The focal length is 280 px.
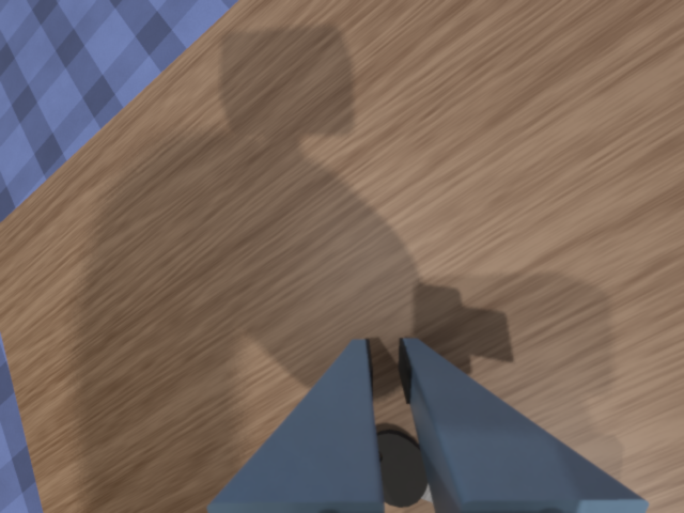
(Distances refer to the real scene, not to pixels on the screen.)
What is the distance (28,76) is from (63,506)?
9.52 inches

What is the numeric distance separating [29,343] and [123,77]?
149 millimetres

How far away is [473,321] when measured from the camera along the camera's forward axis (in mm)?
91

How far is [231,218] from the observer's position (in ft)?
0.396

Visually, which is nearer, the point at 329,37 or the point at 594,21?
the point at 594,21

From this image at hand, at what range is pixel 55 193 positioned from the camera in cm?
15.5

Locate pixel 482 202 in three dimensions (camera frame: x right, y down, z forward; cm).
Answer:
(4.7, -1.8, 9.4)

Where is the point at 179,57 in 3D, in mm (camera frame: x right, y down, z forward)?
(-81, -99, 140)

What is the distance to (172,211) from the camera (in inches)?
5.13

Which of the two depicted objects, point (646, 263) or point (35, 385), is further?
point (35, 385)

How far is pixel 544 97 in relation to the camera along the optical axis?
0.301ft

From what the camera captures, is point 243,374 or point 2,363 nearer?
point 243,374

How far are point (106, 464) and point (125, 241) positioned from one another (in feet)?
0.331

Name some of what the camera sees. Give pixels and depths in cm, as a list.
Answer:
- key (402, 469): 8.9 cm

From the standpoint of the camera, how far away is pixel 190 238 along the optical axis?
126 mm

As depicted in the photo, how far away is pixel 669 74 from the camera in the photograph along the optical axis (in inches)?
3.27

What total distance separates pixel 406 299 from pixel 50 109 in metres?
0.230

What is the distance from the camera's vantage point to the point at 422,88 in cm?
10.3
